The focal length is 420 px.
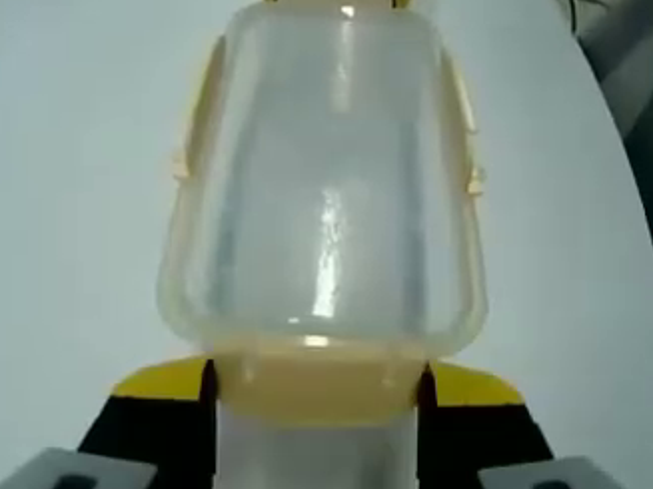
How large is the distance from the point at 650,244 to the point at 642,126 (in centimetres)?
13.5

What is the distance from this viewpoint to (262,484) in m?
0.181

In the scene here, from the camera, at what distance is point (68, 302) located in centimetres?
21.2

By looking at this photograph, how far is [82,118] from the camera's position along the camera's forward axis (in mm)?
265

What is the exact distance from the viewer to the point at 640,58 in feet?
0.946

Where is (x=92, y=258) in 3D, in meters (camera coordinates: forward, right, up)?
(0.224, -0.137, -0.013)

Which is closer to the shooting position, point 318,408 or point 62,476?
point 62,476

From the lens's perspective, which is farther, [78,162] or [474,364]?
[78,162]

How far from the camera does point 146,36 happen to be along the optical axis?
0.303 meters

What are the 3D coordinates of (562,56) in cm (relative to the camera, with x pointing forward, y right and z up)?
(31.2, 21.7, 16.0)

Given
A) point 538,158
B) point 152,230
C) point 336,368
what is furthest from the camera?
point 538,158

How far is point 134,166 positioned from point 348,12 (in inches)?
6.44

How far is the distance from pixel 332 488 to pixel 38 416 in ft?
0.530

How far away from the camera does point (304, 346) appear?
117mm

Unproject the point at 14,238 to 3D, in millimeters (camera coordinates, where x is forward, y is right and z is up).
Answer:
(225, -205, -6)

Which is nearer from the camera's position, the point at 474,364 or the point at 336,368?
the point at 336,368

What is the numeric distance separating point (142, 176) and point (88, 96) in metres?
0.099

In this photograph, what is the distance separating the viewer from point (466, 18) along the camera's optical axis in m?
0.325

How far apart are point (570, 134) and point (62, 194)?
0.365 m

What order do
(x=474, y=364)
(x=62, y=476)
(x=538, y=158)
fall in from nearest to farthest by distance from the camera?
1. (x=62, y=476)
2. (x=474, y=364)
3. (x=538, y=158)

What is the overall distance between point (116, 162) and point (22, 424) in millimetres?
180

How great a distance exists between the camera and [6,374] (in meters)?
0.190

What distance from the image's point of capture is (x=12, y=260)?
21.9cm
